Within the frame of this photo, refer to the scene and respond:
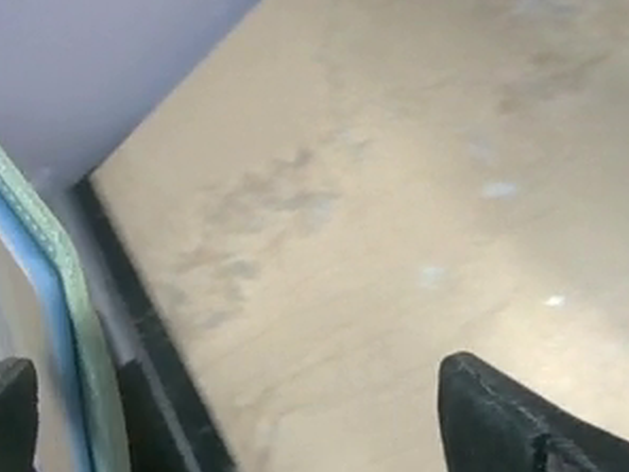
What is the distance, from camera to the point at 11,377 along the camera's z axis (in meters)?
0.128

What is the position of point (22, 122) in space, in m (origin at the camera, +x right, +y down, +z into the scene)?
(-0.275, -0.107, 0.768)

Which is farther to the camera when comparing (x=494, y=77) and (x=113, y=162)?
(x=113, y=162)

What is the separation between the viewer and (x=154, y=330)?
2.165 ft

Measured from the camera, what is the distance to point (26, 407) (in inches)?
5.38

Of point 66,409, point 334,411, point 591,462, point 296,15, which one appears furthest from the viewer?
point 296,15

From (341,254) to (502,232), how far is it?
11.7cm

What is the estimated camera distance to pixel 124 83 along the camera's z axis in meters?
0.795

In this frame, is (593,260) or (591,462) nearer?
(591,462)

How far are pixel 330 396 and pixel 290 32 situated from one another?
1.087ft

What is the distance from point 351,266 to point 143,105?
0.339 meters

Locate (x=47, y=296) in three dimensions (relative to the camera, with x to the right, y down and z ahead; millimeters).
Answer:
(-47, 11, 142)

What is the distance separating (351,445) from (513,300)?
0.438 ft

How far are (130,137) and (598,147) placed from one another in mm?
435

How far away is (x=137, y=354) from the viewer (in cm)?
66.0

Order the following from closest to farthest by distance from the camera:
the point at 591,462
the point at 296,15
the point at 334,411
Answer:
the point at 591,462
the point at 334,411
the point at 296,15

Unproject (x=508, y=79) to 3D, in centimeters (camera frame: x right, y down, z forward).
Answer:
(13.0, -10.5, 58.2)

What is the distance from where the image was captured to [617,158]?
51.5 centimetres

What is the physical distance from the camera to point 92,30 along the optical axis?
2.443ft

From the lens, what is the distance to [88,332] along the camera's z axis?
0.145 m

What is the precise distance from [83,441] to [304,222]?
469 mm

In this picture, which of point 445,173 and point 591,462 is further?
point 445,173

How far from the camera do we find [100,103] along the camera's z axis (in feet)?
2.605
